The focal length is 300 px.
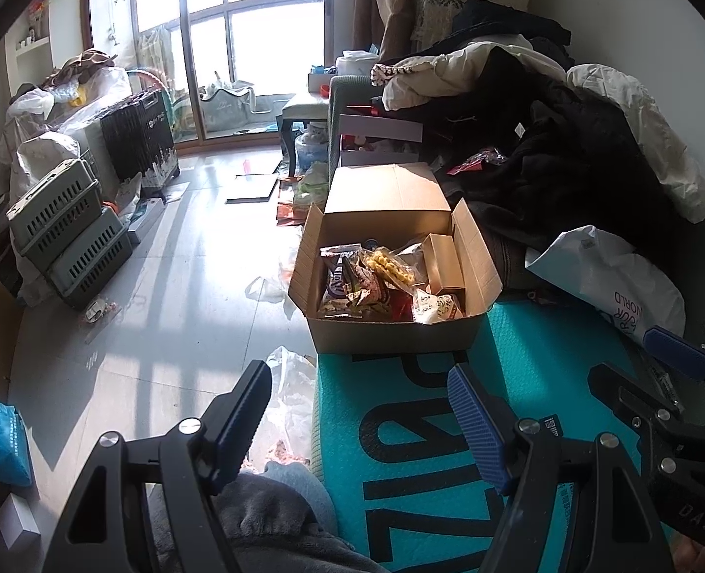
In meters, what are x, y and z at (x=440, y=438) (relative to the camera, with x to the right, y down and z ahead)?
(0.112, 0.195, 0.340)

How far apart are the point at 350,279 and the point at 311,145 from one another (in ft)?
4.44

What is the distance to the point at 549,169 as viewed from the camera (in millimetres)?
411

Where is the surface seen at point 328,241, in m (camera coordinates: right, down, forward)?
(-0.045, -0.083, 0.555)

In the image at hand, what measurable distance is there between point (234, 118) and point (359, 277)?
249.4 centimetres

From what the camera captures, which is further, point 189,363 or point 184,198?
point 184,198

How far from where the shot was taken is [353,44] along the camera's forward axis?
4.162ft

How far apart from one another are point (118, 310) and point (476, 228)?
4.170ft

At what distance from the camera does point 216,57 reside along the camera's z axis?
2.06m

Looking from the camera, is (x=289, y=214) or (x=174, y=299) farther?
(x=289, y=214)

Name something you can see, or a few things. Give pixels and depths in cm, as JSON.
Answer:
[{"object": "open cardboard box", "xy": [398, 333], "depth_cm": 37.4}, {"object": "tiled floor", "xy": [187, 274], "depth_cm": 108.9}, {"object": "small brown carton", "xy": [444, 261], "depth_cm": 46.4}, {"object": "teal mat", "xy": [407, 421], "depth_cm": 35.7}, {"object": "white plastic bag", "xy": [613, 274], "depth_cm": 38.7}]

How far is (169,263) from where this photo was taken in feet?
3.70

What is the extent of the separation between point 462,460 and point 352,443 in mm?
143

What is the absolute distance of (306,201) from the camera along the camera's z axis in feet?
4.25

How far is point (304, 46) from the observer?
6.816 ft

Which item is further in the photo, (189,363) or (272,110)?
(272,110)

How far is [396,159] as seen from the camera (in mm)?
768

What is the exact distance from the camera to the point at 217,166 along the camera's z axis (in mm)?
1715
